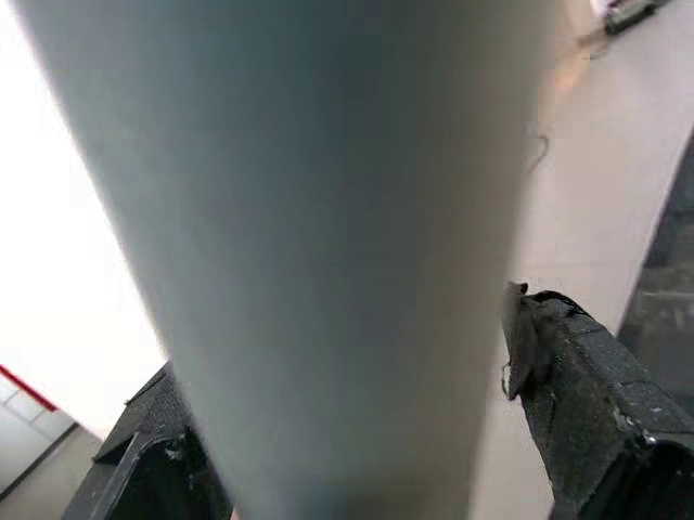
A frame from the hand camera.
Quick one: depth of point column 169, row 436?
The depth is 61 mm.
Quick one: depth of point column 217, row 94?
The depth is 42 mm.
Quick one: depth of point column 395, row 303?
The depth is 48 mm.
Quick one: depth of point column 609, row 429?
The depth is 60 mm.
Quick one: depth of point column 196, row 501?
The depth is 70 mm.
Quick one: depth of point column 191, row 172?
The depth is 45 mm.
